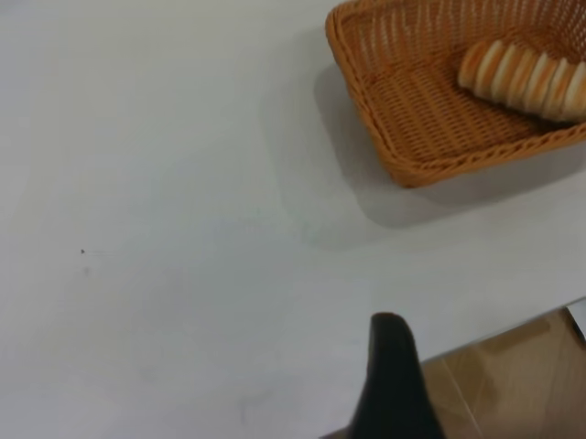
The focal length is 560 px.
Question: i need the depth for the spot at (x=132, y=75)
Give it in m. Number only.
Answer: 0.60

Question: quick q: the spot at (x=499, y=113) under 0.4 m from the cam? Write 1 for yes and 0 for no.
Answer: 0

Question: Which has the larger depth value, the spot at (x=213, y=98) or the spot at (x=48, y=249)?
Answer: spot at (x=213, y=98)

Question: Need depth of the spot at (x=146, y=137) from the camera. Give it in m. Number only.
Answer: 0.56

